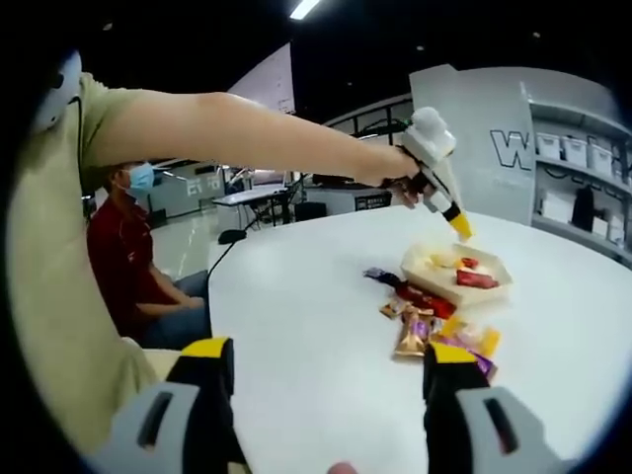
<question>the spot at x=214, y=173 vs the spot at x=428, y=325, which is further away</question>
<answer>the spot at x=214, y=173</answer>
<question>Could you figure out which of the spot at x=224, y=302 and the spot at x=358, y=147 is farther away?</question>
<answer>the spot at x=224, y=302</answer>
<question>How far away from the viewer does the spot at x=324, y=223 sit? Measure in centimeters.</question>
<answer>roughly 75.0 centimetres</answer>
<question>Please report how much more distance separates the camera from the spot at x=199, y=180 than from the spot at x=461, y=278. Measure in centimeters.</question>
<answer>roughly 402.5 centimetres</answer>
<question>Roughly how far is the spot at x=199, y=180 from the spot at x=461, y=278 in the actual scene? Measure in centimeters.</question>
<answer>roughly 553.8 centimetres</answer>
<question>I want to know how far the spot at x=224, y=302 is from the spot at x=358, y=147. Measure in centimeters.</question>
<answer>roughly 30.5 centimetres</answer>
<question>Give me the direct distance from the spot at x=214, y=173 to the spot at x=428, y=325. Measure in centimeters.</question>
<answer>roughly 556.3 centimetres</answer>
